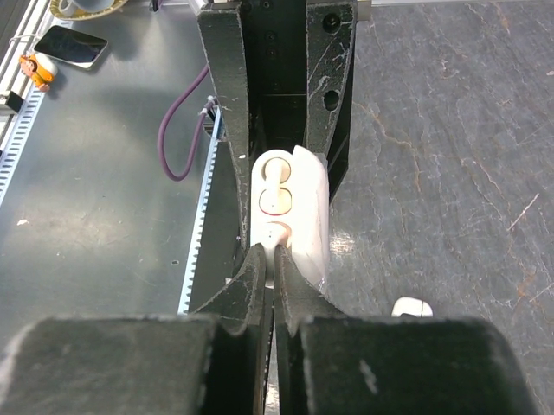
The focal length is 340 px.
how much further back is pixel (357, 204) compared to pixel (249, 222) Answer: about 30.0 cm
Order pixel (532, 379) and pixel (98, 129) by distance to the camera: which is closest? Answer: pixel (532, 379)
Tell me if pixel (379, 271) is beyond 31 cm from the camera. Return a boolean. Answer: true
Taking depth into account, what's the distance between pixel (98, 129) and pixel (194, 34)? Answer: about 24.5 cm
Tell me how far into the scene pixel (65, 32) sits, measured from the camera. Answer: about 65.8 cm
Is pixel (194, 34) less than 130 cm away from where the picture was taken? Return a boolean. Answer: true
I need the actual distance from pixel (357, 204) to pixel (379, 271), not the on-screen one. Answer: about 9.5 cm
